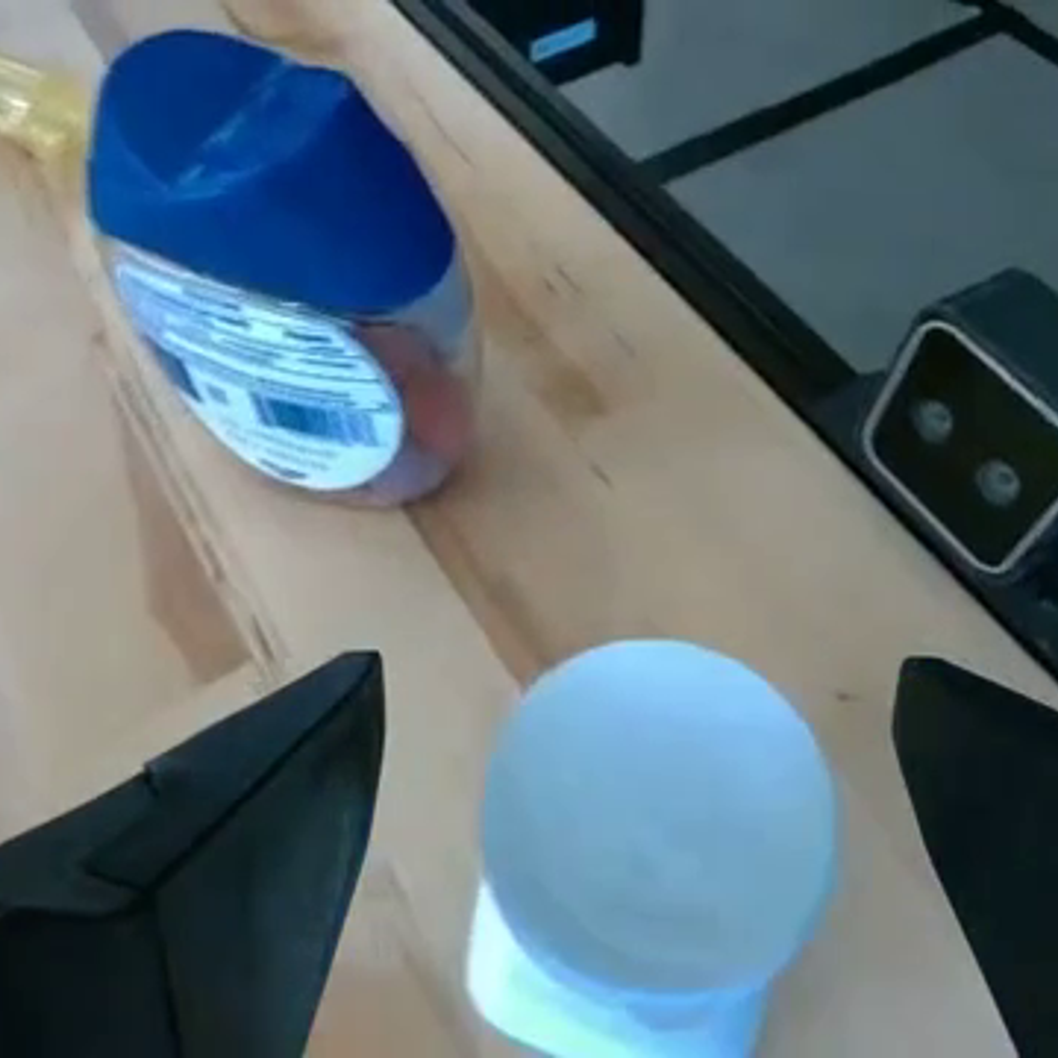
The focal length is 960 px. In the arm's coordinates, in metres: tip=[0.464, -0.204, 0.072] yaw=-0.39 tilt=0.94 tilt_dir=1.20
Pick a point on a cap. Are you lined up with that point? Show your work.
Cap: pixel (257, 180)
Spot straight below the gripper: (661, 703)
Error right in the picture ≈ -0.061 m
Error up in the picture ≈ 0.086 m
Picture right, in the arm's axes = (cos(yaw), sin(yaw)) = (cos(-0.39), sin(-0.39)) = (0.925, -0.380)
Picture up, in the arm's axes = (-sin(yaw), cos(yaw)) = (0.380, 0.925)
Move = error right × picture right + error up × picture up = -0.061 × (0.925, -0.380) + 0.086 × (0.380, 0.925) = (-0.024, 0.103) m
New position = tip + move = (0.464, -0.204) + (-0.024, 0.103) = (0.440, -0.101) m
Length of the move = √((-0.024)² + 0.103²) = 0.106 m
Lined up (within 0.02 m)? 0.106 ≥ 0.02, so no
